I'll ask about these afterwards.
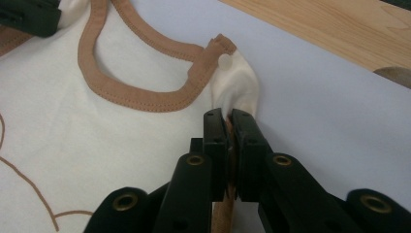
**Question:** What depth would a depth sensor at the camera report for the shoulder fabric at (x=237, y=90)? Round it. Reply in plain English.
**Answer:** I'd estimate 10 centimeters.

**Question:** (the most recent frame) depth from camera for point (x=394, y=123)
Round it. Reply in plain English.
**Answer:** It's 11 centimeters away.

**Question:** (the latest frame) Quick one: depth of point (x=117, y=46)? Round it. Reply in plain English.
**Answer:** The depth is 14 centimeters.

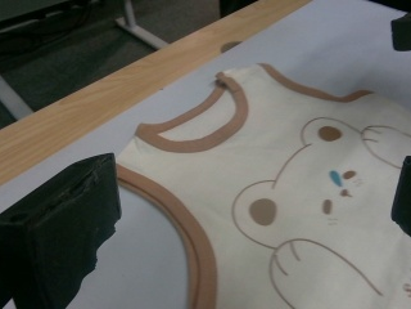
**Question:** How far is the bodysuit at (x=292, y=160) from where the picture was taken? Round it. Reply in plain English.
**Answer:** It's 24 centimeters away.

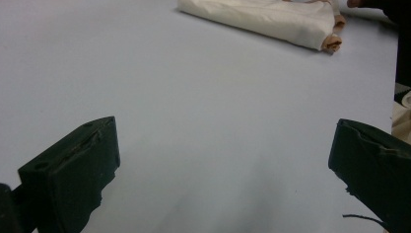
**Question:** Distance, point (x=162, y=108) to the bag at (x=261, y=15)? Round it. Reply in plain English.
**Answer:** 20 centimeters

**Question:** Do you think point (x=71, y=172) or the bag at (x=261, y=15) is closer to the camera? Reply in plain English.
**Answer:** Point (x=71, y=172) sits closer.

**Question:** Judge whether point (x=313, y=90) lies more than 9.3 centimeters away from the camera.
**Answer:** yes

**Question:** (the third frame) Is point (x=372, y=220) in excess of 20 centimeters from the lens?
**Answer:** no

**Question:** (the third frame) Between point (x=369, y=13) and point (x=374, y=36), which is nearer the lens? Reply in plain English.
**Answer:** The nearer one is point (x=374, y=36).

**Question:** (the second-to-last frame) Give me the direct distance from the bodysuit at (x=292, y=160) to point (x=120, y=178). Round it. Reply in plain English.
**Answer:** roughly 15 centimeters

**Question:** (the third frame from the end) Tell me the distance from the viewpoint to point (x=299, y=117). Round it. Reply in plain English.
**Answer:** It's roughly 11 centimeters from the lens.

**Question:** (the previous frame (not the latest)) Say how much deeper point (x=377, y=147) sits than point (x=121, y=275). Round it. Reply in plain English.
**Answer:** Depth difference is 6 centimeters.

